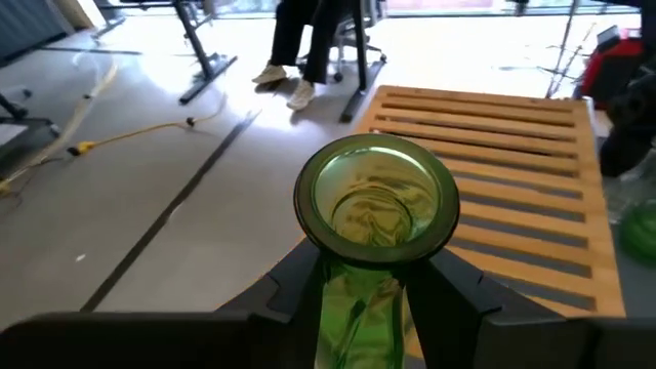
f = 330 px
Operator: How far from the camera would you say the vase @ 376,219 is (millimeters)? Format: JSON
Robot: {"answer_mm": 90}
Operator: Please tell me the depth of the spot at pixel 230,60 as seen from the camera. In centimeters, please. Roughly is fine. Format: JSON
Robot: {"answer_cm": 302}
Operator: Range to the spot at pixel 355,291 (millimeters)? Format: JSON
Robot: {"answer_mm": 94}
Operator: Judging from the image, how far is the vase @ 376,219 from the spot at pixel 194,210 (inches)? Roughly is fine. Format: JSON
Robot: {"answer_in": 73}
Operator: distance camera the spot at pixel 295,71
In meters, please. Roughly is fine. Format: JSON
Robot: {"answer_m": 2.69}
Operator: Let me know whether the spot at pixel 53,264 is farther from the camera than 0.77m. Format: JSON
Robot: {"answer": true}
